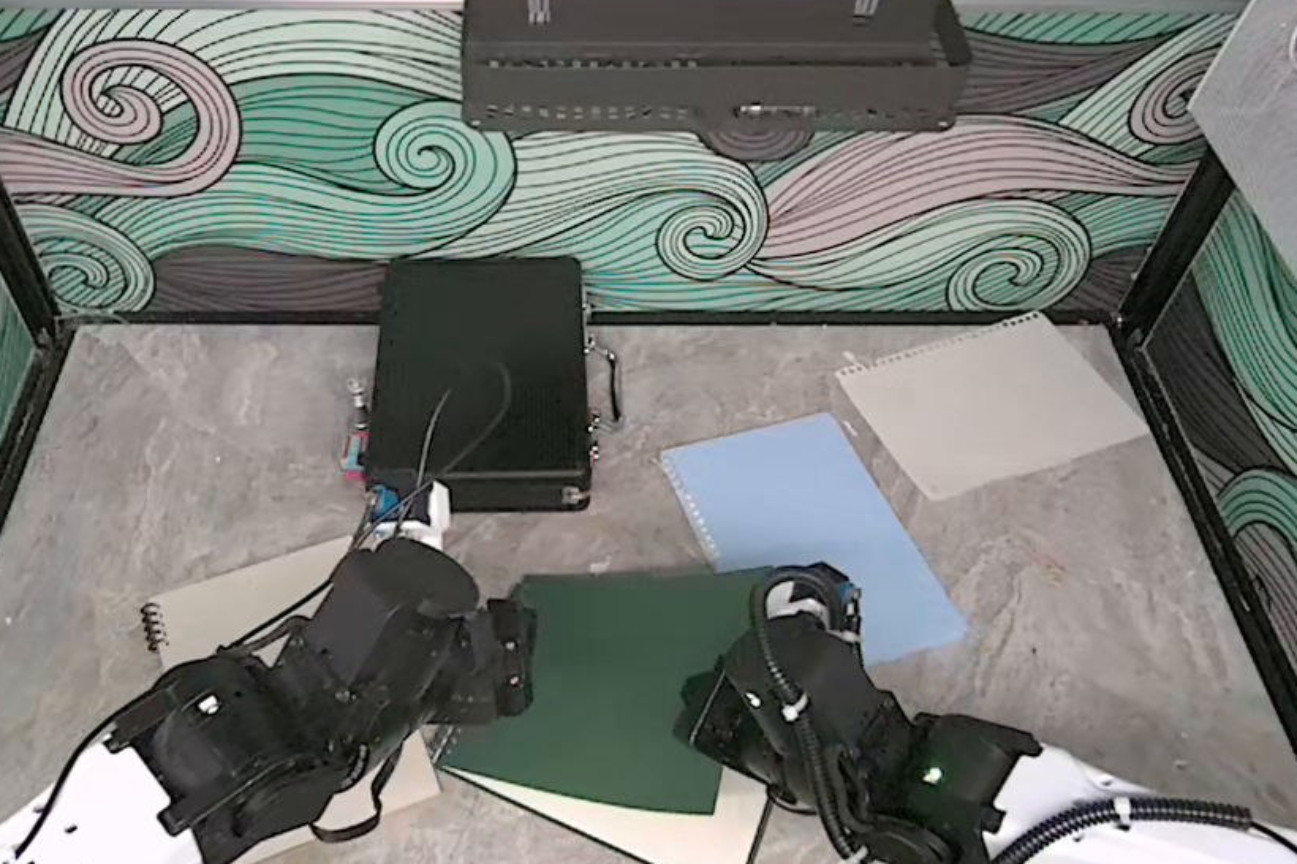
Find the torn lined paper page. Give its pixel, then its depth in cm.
(1002, 401), 116.8 cm
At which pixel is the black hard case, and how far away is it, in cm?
(484, 364), 114.1 cm
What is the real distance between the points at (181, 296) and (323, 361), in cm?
19.6
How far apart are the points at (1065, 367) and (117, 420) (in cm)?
97.9
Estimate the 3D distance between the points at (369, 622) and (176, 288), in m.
0.84
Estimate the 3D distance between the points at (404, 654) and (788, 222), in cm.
79.2
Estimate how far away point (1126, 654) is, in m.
0.98
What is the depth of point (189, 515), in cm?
108.3
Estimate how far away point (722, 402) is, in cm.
116.9
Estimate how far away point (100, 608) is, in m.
1.01
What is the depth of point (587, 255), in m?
1.22
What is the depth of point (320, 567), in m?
1.04
